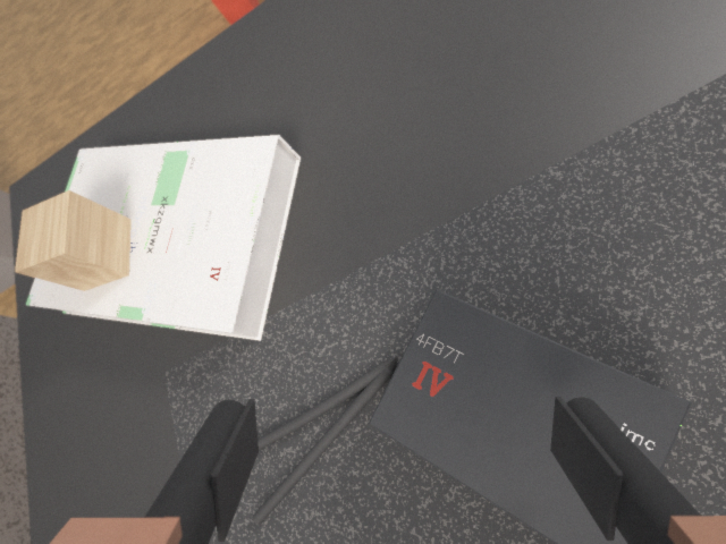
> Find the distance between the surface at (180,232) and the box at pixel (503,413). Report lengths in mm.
About 204 mm.
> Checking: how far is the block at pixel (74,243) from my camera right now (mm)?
About 248 mm.
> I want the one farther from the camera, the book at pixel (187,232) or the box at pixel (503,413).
The book.
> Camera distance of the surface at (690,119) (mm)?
About 213 mm.
